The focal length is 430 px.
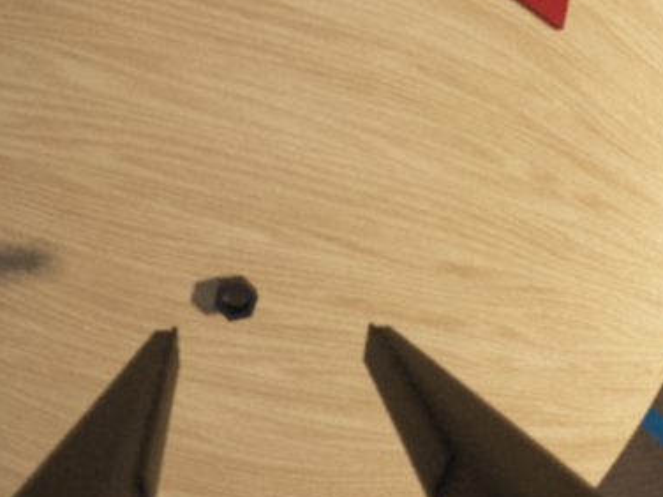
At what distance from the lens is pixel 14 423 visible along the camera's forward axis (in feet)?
0.56

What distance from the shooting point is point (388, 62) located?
16.2 centimetres

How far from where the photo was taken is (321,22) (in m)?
0.15

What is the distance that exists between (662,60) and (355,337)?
24.9 centimetres

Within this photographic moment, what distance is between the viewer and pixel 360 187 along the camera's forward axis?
174mm

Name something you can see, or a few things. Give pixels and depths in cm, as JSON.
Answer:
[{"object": "nut", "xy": [238, 309], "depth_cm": 17.4}]

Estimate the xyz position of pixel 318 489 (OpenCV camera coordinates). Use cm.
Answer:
(0.0, 13.7, 22.3)

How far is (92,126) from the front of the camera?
0.14 meters

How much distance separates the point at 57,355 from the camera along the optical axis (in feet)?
0.54

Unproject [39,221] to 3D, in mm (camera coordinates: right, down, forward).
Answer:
(-118, -9, 147)

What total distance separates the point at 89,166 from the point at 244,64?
2.89 inches

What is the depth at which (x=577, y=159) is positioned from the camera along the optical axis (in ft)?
0.65

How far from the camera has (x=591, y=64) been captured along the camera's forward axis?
0.610 feet
